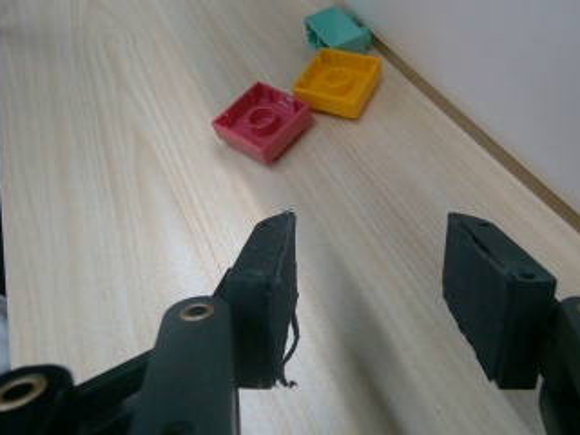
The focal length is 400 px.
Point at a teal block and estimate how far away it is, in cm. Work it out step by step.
Location: (332, 31)
Endpoints: (304, 24), (369, 32)
Size in the image = sqrt((369 - 304)^2 + (32 - 24)^2) = 65 px
Physical size ≈ 3.4 cm
Depth = focal length * physical size / size in the image = 400 * 3.4 / 65 = 20.9 cm
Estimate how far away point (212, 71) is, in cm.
21.4
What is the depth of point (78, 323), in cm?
14.4
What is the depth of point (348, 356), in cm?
12.7
